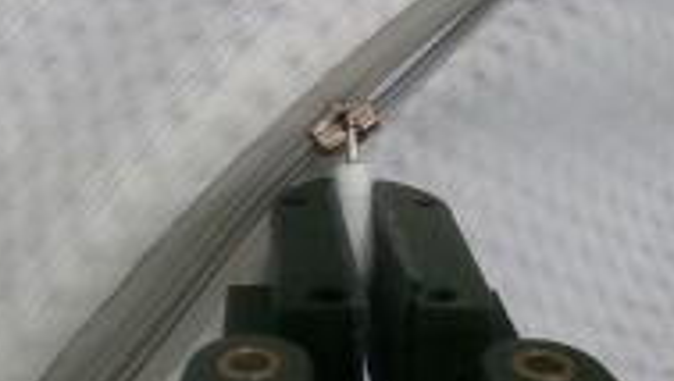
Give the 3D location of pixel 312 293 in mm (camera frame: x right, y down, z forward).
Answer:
(-3, 12, 88)

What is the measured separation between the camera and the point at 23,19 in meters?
0.143

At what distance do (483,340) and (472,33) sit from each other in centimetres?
12.2

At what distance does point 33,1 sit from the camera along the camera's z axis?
0.145m

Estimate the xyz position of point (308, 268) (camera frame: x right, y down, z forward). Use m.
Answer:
(-0.003, 0.010, 0.092)

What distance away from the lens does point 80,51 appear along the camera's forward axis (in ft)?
0.479

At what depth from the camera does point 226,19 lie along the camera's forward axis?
0.529 feet

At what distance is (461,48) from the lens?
0.188 metres

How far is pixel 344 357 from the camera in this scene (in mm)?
85

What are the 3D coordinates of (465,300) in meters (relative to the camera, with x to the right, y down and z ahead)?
(0.013, 0.012, 0.082)

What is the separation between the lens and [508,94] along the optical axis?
0.190 meters

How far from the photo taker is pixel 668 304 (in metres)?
0.183

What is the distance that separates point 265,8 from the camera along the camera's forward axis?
0.166 metres
